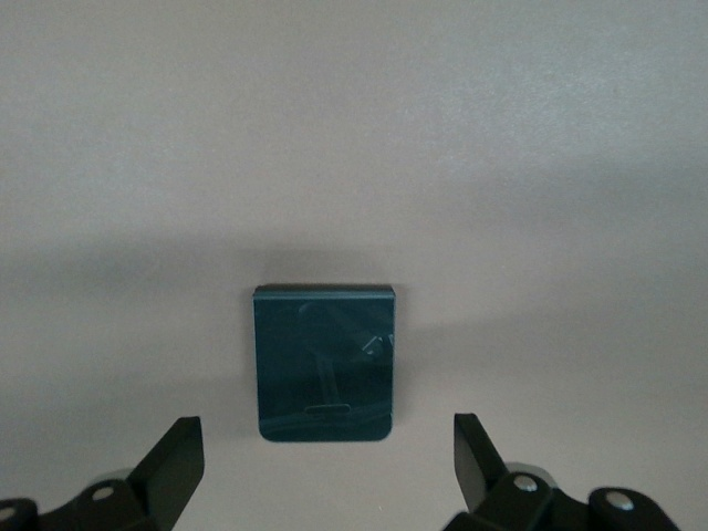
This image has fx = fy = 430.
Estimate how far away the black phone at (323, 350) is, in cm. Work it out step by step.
True size: about 8.2 cm
Opposite edges: (323, 285), (323, 441)
Size in pixels = 441 - 285 = 156 px
Distance from the camera = focal length * true size / size in pixels = 430 * 8.2 / 156 = 22.6 cm
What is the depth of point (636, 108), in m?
0.210
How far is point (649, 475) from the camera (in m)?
0.250
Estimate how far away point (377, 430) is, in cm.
22.4
